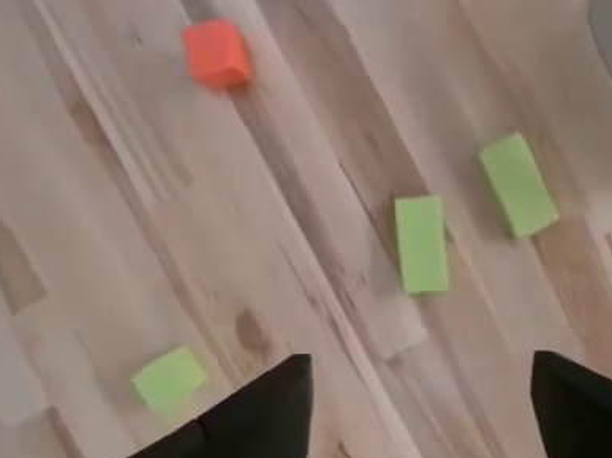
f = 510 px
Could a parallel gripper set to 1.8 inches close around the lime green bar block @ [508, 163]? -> Yes.
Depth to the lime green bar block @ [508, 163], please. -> 13.0 inches.
